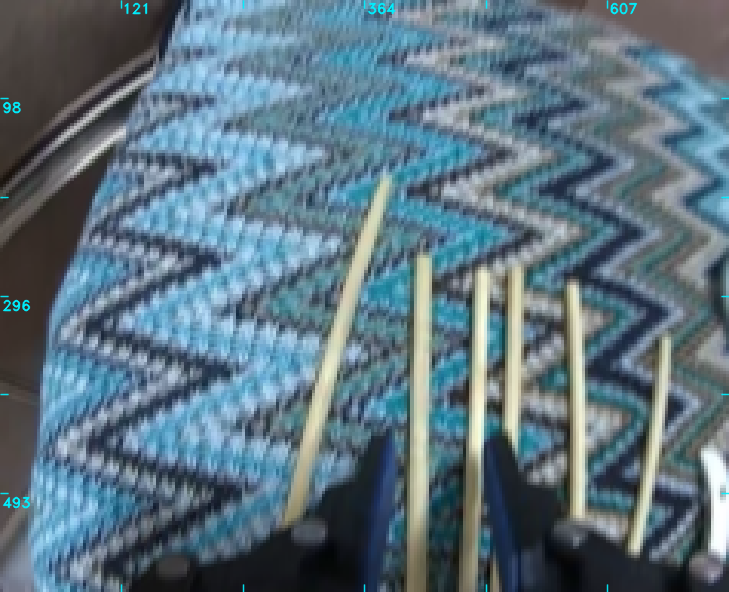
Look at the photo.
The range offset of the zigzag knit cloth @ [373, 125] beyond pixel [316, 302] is 0.03 m.
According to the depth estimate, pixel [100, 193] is 0.16 m from the camera.
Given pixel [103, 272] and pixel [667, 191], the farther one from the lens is pixel [667, 191].
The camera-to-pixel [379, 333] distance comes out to 0.15 m.
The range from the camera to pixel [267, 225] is 0.16 m.
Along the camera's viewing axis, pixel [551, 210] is 0.18 m out.
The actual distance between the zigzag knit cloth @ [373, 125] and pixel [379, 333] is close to 0.09 m.
